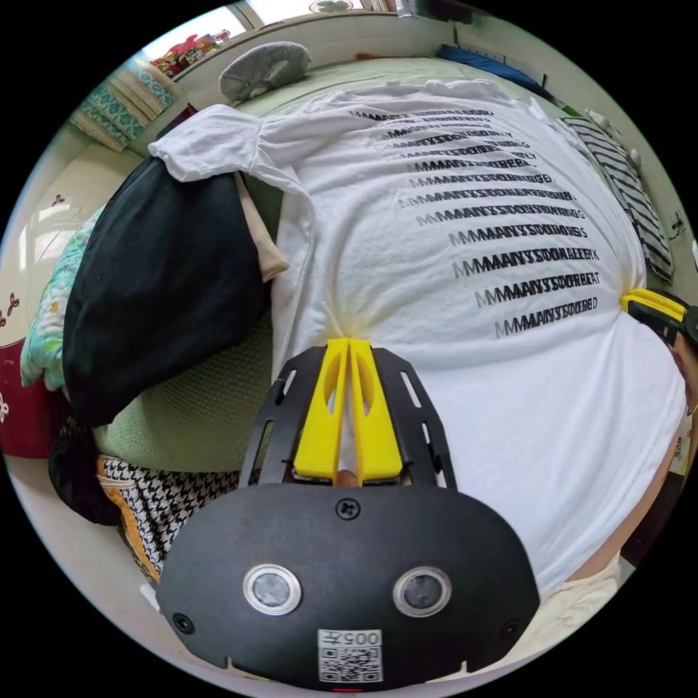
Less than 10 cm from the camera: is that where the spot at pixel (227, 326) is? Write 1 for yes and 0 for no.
0
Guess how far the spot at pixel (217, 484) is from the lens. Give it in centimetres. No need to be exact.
50 cm
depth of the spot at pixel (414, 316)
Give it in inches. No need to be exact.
8 in
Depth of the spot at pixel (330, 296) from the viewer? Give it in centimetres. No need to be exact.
21 cm
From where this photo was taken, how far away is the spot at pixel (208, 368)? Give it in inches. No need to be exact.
9 in
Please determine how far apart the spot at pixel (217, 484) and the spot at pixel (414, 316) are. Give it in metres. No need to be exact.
0.76 m
